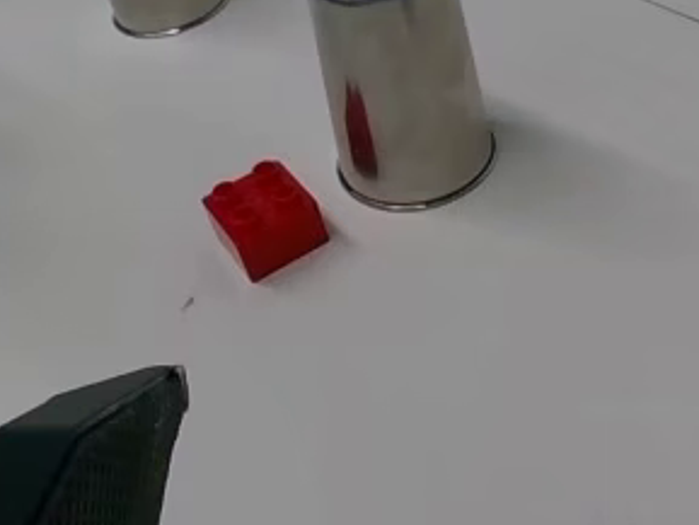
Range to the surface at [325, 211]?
about 32.8 cm
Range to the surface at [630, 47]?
about 35.4 cm
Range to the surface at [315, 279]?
about 30.7 cm
